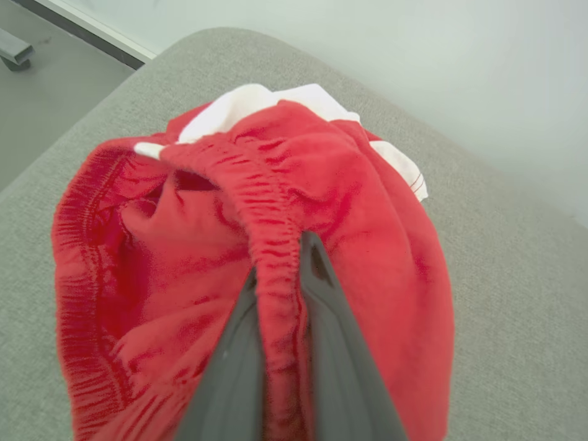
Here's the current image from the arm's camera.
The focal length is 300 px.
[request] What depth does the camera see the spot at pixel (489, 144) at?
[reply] about 420 mm
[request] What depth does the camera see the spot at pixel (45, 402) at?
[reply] about 148 mm
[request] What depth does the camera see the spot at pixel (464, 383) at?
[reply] about 201 mm
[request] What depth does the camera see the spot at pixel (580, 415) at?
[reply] about 212 mm
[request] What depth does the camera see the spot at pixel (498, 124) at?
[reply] about 396 mm
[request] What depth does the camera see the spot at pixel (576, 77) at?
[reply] about 327 mm
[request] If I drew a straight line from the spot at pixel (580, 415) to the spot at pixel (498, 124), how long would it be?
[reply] about 334 mm
